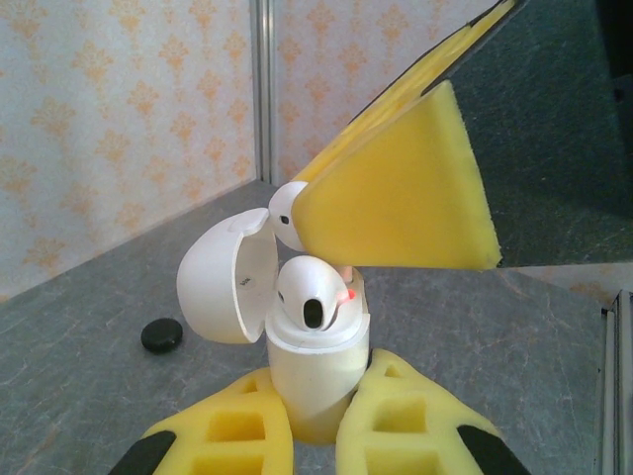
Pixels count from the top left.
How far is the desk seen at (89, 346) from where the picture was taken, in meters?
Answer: Roughly 0.477 meters from the viewpoint.
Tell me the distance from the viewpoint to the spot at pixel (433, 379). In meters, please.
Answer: Around 0.460 meters.
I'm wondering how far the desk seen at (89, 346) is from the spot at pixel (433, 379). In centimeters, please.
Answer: My estimate is 42.2 centimeters.
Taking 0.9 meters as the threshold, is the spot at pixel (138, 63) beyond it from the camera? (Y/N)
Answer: N
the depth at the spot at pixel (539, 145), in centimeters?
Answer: The spot at pixel (539, 145) sits about 6.7 centimeters away.
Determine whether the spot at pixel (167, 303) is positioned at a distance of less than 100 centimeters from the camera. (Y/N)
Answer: Y
